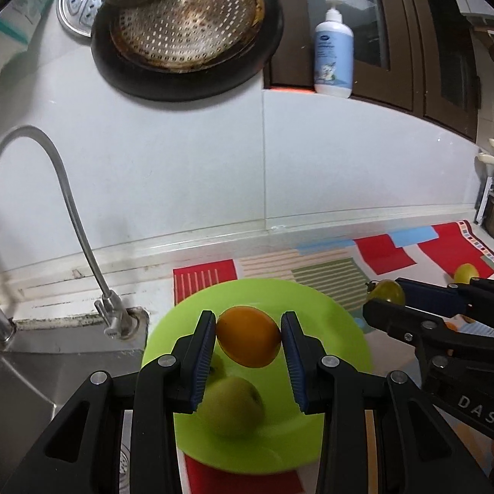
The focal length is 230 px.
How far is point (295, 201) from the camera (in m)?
0.34
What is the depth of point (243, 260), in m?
0.34
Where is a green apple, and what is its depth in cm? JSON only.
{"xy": [232, 407], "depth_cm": 13.4}
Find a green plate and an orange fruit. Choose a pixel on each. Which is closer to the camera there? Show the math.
Green plate: at (346, 334), depth ≈ 21.6 cm
Orange fruit: at (248, 336), depth ≈ 11.1 cm
Depths: 11.1 < 21.6
Closer to the camera: orange fruit
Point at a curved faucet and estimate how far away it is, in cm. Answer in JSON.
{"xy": [72, 212], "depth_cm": 17.2}
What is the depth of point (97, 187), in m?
0.25
